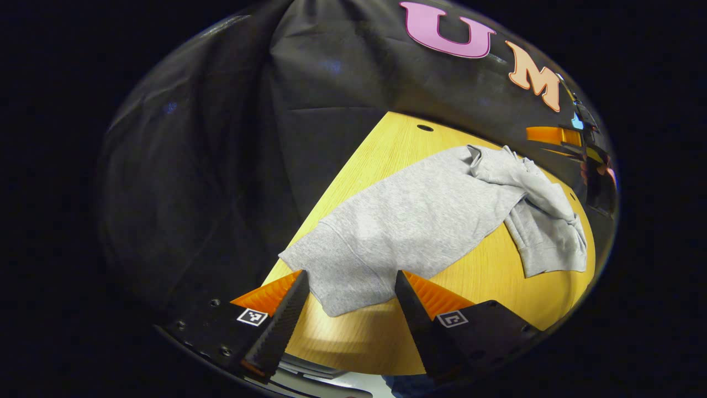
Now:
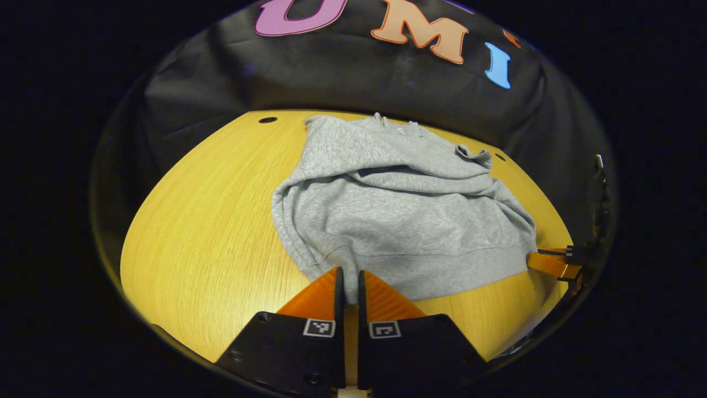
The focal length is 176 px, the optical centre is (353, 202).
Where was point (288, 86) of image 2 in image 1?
[440, 101]
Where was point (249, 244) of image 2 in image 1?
[500, 231]
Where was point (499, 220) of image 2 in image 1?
[570, 238]
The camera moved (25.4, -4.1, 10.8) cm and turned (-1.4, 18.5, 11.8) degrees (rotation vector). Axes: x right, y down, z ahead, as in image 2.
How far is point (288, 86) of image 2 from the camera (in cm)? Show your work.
Same point in image 1: (440, 101)
Lens distortion: too large to triangulate
Depth by eye ≈ 40.4 cm
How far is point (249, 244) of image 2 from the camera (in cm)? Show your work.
Same point in image 1: (500, 231)
Lens distortion: too large to triangulate
Depth by eye ≈ 14.9 cm
